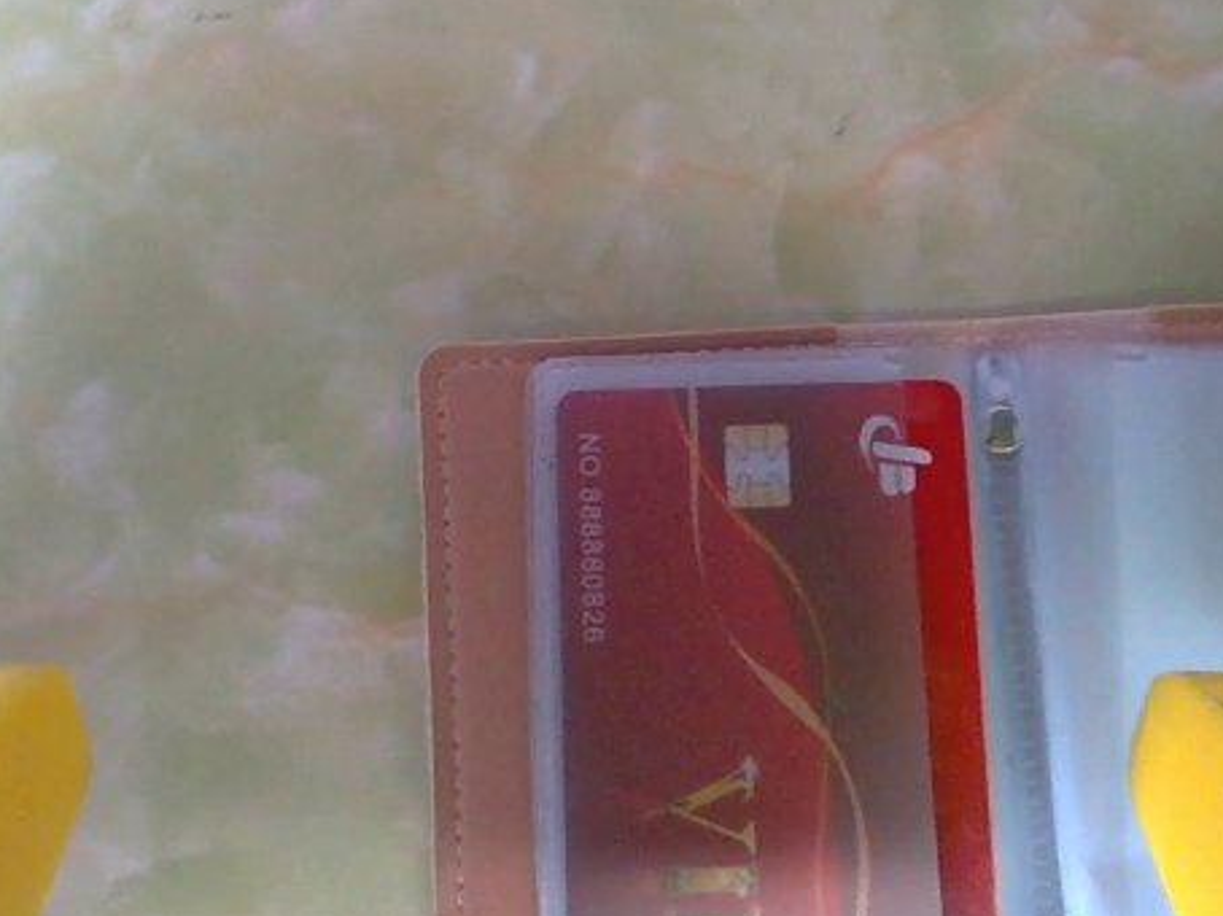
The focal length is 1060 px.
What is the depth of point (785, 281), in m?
0.15
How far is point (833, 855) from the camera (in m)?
0.13
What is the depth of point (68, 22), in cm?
16.4
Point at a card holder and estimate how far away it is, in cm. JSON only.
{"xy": [1205, 488], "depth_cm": 14.1}
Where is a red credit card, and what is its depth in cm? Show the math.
Pixel: (774, 758)
Edge pixels: (558, 678), (978, 671)
Span in the image = √((978 − 558)² + (678 − 671)²) = 420 px
Real span ≈ 5.4 cm
Distance = focal length × real span / span in the image = 1060 × 5.4 / 420 = 13.6 cm
